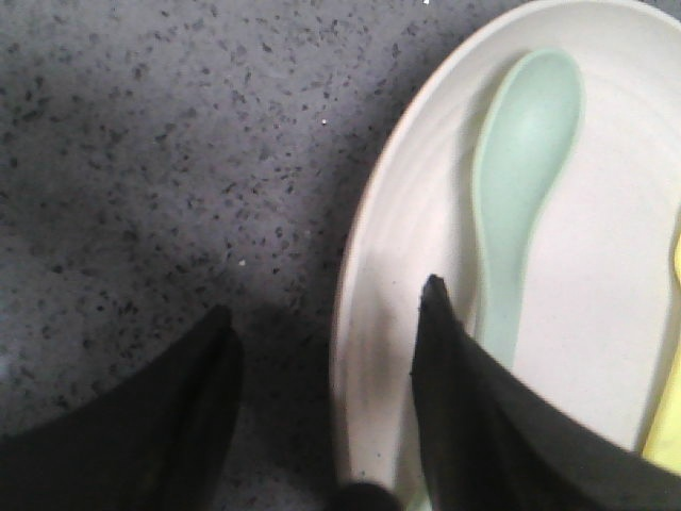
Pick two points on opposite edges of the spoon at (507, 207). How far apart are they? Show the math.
Physical span ≈ 8.5 cm
Edge pixels: (476, 315), (553, 49)
Apparent span = √((553 - 476)² + (315 - 49)²) = 277 px
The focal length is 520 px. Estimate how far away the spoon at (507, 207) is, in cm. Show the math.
Depth = focal length · physical span / apparent span = 520 · 8.5 / 277 = 16.0 cm
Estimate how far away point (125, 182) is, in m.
0.125
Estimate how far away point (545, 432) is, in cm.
7.4
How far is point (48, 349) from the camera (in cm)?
11.5
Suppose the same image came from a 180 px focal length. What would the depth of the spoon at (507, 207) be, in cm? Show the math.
Depth = focal length · physical span / apparent span = 180 · 8.5 / 277 = 5.5 cm
